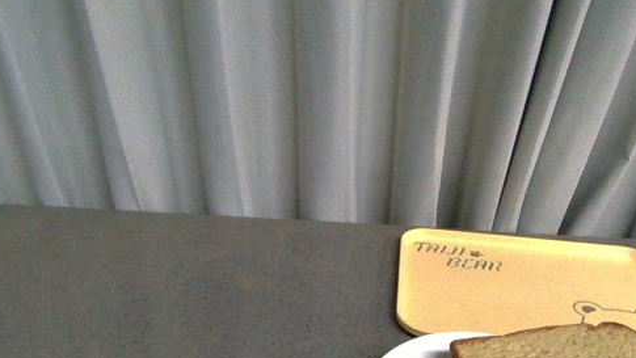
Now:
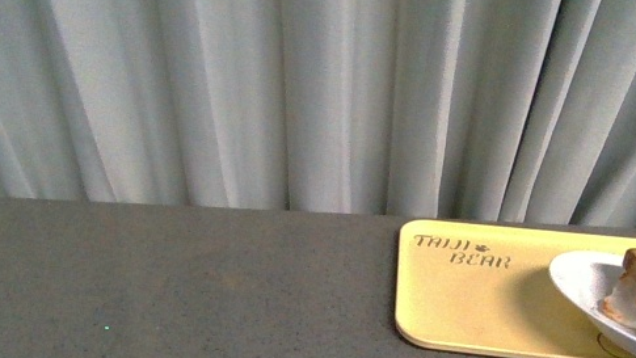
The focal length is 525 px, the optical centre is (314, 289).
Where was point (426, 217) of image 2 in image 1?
[425, 226]
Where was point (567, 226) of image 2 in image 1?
[556, 235]
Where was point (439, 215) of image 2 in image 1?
[438, 225]
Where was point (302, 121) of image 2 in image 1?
[313, 137]
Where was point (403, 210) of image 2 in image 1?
[404, 220]
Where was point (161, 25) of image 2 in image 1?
[188, 51]
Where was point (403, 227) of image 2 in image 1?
[404, 235]
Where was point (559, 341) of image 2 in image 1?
hidden
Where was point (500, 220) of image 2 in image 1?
[493, 230]
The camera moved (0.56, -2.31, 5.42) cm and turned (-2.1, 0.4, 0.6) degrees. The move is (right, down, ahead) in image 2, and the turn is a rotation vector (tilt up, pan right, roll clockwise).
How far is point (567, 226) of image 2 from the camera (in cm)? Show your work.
Match in image 1: (556, 235)
Lens distortion: small
Corrected for the turn = (556, 235) rotated by (2.1, -0.4, -0.6) degrees = (552, 213)
Disparity in x = 552 - 567 = -15 px
Pixels from centre = 552 - 314 = 238 px
Depth = (focal length × move right - pixels from centre × move ahead) / disparity = (525 × 0.56 - 238 × 5.42) / (-15) = (294 - 1289.96) / (-15) = -995.96 / (-15) = 66.4 cm
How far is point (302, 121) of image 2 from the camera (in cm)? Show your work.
Match in image 1: (313, 137)
Lens distortion: small
Corrected for the turn = (313, 137) rotated by (2.1, -0.4, -0.6) degrees = (308, 116)
Disparity in x = 308 - 302 = 6 px, too small to triangulate
Depth ≈ 60.1 cm
